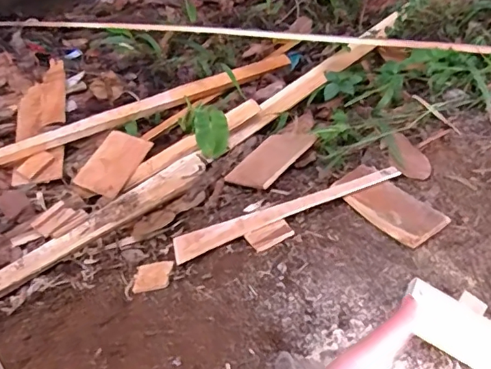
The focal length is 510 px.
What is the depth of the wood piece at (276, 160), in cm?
98.8
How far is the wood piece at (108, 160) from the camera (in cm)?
106.4
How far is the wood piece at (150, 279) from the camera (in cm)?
82.3
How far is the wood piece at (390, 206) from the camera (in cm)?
84.0
